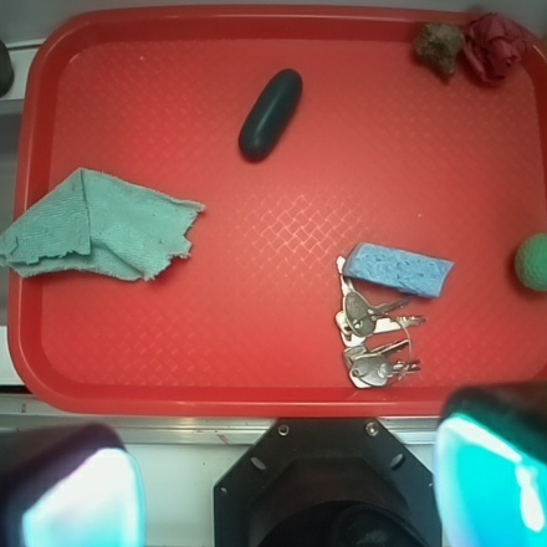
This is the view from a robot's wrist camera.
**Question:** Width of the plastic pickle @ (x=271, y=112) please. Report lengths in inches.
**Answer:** 1 inch

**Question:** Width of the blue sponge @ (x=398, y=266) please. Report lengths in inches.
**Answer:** 1 inch

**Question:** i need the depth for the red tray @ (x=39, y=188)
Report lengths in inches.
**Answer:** 11 inches

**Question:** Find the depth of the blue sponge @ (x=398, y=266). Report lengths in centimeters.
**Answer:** 27 centimeters

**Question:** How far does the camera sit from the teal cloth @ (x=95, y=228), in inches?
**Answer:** 11 inches

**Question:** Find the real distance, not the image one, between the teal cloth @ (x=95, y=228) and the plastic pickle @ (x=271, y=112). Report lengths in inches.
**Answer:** 6 inches

